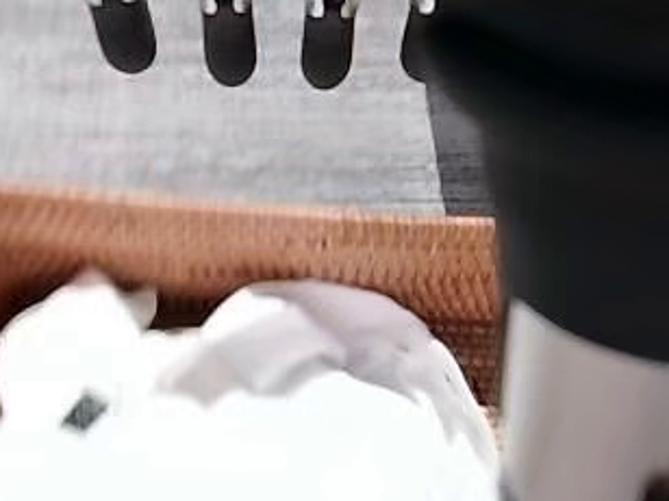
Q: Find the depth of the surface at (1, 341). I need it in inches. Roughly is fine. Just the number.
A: 13
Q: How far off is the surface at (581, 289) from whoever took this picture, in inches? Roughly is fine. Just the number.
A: 3
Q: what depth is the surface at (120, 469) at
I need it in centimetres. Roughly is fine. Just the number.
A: 29
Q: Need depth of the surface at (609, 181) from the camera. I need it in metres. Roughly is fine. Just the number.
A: 0.06
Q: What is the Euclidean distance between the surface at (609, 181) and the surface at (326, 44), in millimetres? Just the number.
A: 127
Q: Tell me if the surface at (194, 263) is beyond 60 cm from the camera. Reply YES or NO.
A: NO.
